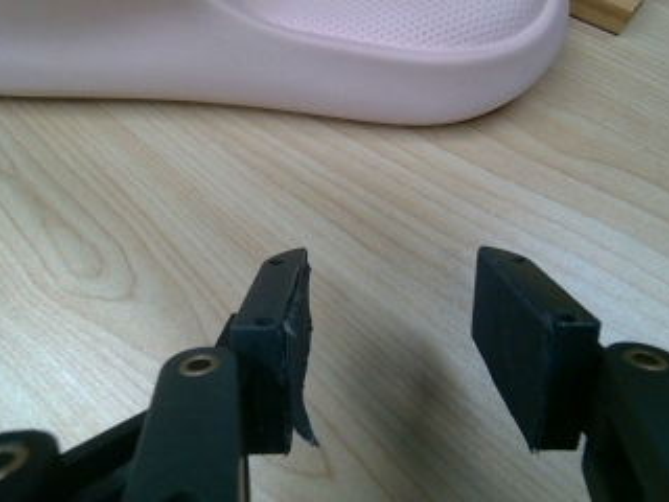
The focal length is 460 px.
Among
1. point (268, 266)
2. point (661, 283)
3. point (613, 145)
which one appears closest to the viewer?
point (268, 266)

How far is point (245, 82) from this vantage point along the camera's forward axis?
14.9cm

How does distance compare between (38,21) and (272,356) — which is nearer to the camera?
(272,356)

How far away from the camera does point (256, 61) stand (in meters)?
0.143

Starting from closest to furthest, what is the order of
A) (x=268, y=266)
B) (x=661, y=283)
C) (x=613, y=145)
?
(x=268, y=266) < (x=661, y=283) < (x=613, y=145)

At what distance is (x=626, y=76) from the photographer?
15.9 centimetres

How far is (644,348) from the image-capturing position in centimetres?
6.7

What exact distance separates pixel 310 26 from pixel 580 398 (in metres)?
0.126

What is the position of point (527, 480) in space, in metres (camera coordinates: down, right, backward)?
(0.055, 0.047, -0.107)

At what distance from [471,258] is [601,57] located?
0.326 ft

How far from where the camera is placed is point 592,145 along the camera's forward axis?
0.482 feet

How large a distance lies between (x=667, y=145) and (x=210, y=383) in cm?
16.0

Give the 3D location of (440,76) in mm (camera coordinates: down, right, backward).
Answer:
(-53, 32, -136)

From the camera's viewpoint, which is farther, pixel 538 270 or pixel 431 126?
pixel 431 126

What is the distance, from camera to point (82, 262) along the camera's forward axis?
143mm

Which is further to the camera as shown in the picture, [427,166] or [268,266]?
[427,166]

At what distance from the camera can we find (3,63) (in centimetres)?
15.6

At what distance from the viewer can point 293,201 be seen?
5.76 inches

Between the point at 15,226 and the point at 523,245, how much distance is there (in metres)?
0.161

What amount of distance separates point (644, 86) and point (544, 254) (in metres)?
0.081

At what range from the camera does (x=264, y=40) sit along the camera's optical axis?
139 millimetres

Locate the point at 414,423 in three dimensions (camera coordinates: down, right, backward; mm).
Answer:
(44, 21, -115)

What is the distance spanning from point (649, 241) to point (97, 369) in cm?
16.3
